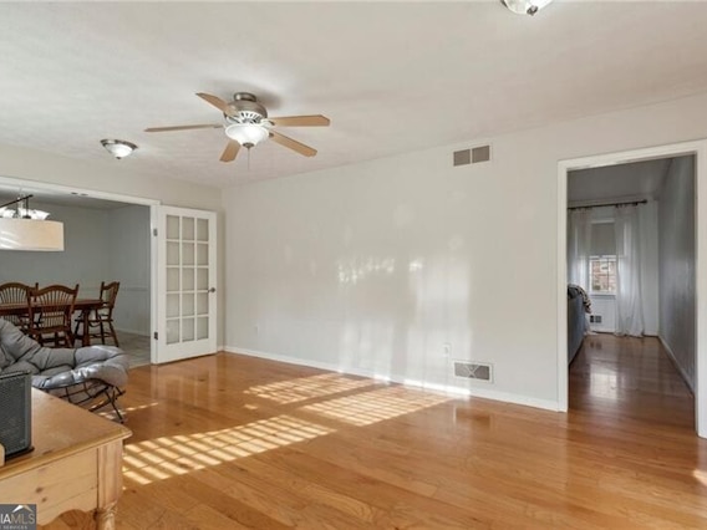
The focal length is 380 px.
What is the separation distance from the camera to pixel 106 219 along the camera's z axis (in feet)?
25.9

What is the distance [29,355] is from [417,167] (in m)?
3.95

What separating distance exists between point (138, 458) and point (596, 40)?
3723mm

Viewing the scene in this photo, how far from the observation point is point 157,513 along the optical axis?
1.94 m

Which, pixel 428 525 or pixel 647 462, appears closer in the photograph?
pixel 428 525

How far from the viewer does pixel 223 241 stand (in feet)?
19.2

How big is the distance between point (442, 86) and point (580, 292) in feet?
16.4

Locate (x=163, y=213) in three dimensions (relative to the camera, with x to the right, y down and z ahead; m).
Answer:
(-2.48, -0.68, 5.03)

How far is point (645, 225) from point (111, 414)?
27.7ft

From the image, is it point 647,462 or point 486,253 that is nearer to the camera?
point 647,462

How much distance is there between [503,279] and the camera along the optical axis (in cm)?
355

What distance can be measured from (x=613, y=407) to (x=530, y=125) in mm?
2582

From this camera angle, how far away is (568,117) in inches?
125

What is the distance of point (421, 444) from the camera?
2667 mm

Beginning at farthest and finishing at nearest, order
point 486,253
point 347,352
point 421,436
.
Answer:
1. point 347,352
2. point 486,253
3. point 421,436

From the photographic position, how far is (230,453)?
101 inches

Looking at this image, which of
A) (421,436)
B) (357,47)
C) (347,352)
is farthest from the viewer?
(347,352)

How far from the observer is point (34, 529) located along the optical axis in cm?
104

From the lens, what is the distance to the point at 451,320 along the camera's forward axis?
384cm

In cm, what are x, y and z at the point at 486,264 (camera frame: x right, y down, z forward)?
(127, -1, 364)

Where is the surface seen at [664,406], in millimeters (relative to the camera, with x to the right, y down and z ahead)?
(2757, 1253, 3370)

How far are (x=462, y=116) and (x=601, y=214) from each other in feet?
18.8

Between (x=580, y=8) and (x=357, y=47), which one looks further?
(x=357, y=47)
